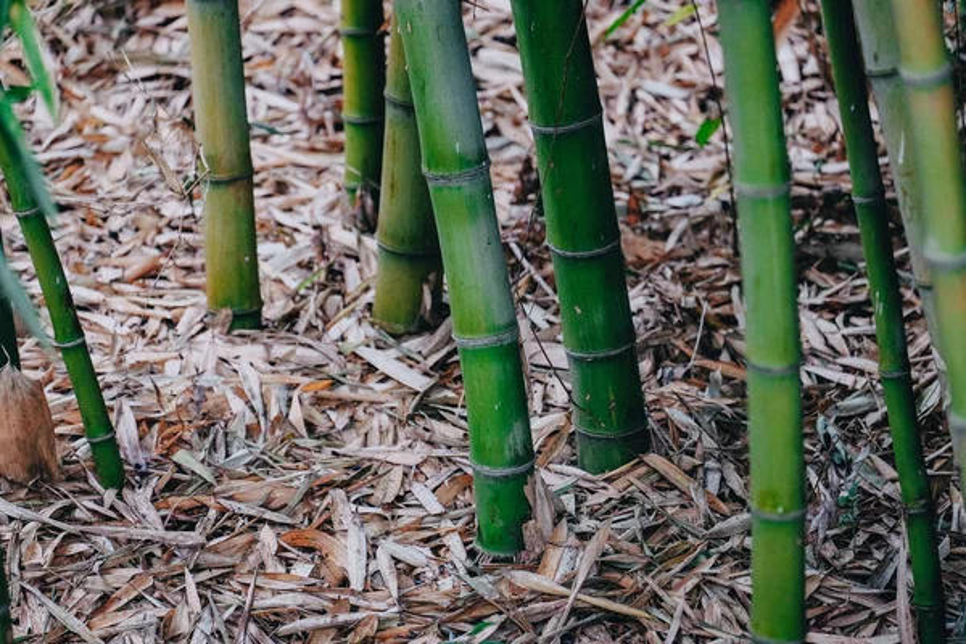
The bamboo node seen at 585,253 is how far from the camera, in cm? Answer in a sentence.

The camera is separated from the bamboo node seen at 585,253 by 247.5 centimetres.

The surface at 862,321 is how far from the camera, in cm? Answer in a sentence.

The camera is separated from the surface at 862,321 by 299.6 centimetres.

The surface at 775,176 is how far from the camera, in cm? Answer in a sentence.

The camera is separated from the surface at 775,176 by 191.5 centimetres.

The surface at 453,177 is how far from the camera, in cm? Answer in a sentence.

The camera is separated from the surface at 453,177 by 226.4 centimetres.

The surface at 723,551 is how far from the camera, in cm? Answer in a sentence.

The camera is separated from the surface at 723,551 by 247.0 centimetres.

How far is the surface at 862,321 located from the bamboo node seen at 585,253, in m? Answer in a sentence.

The estimated distance from the bamboo node seen at 585,253 to the surface at 862,321 is 0.698 metres.

